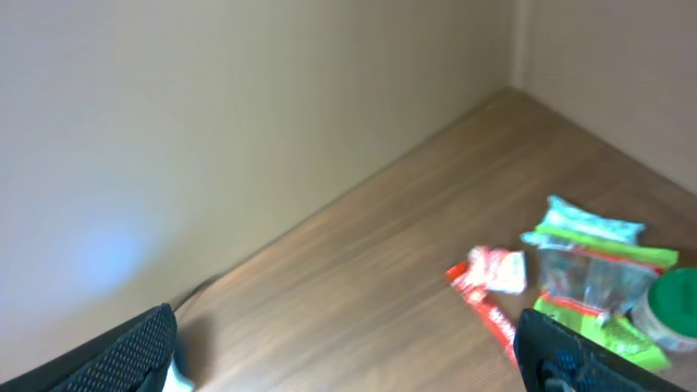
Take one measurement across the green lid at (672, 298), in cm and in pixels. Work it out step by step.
Physical size ≈ 6.5 cm
Endpoints: (672, 271), (672, 329)
Apparent size = 329 - 271 = 58 px
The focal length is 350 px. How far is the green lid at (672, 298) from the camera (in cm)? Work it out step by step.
Depth = focal length × physical size / apparent size = 350 × 6.5 / 58 = 39.2 cm
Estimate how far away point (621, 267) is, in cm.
45.7
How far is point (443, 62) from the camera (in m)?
0.550
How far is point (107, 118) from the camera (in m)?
0.371
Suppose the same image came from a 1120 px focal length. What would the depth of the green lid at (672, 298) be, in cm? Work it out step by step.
Depth = focal length × physical size / apparent size = 1120 × 6.5 / 58 = 125.5 cm
